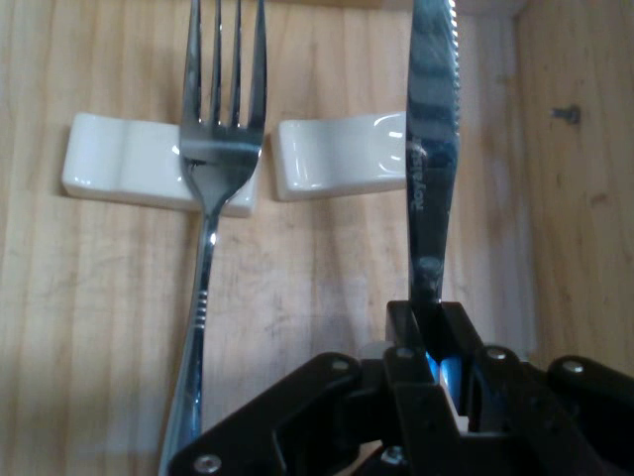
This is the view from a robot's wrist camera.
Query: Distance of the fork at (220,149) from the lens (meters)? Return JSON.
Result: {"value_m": 0.240}
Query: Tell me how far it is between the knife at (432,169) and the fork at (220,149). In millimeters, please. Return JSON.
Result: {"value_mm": 103}
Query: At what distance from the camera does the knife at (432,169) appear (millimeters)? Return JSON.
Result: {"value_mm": 167}
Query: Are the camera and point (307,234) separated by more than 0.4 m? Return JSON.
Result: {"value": false}
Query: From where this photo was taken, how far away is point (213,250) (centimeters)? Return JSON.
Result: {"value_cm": 24.2}
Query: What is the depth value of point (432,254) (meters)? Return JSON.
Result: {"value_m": 0.173}
